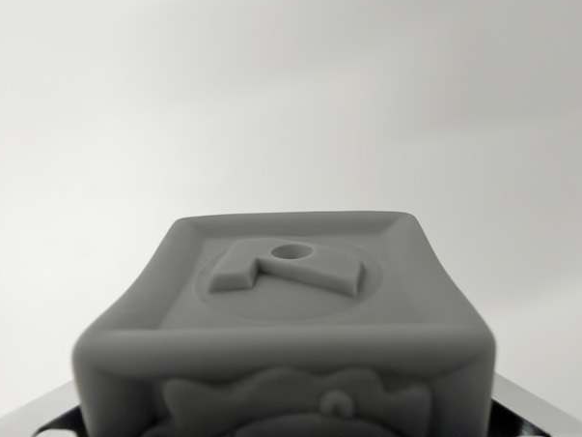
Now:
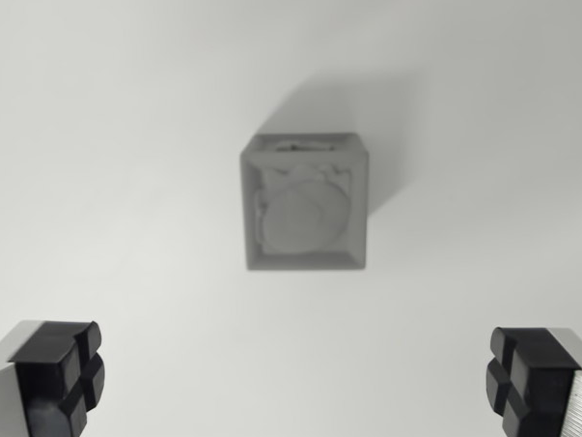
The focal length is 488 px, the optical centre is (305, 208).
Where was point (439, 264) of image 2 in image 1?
[572, 250]
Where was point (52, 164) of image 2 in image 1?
[184, 54]
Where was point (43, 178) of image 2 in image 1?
[170, 68]
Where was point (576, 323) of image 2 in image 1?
out of view
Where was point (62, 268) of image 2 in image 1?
[162, 175]
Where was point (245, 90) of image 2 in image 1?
[422, 14]
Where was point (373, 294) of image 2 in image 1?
[492, 269]
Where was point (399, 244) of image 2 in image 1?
[536, 220]
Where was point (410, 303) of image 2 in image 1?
[529, 286]
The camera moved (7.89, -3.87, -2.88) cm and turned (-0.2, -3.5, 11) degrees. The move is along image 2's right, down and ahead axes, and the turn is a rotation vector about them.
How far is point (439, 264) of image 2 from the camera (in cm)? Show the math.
In image 1: (572, 250)
Lens distortion: small
Corrected for the turn = (572, 250) rotated by (0.2, 3.5, -11) degrees = (615, 193)
Disparity in x = 615 − 439 = 176 px
Pixels from centre = 615 − 305 = 310 px
Depth = (focal length × move right − pixels from centre × move ahead) / disparity = (488 × 7.89 − 310 × (-2.88)) / 176 = (3850.32 − (-892.8)) / 176 = 4743.12 / 176 = 26.9 cm
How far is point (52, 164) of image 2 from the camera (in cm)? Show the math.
In image 1: (184, 54)
Lens distortion: small
Corrected for the turn = (184, 54) rotated by (0.2, 3.5, -11) degrees = (188, 77)
Disparity in x = 188 − 52 = 136 px
Pixels from centre = 188 − 305 = -117 px
Depth = (focal length × move right − pixels from centre × move ahead) / disparity = (488 × 7.89 − (-117) × (-2.88)) / 136 = (3850.32 − 336.96) / 136 = 3513.36 / 136 = 25.8 cm
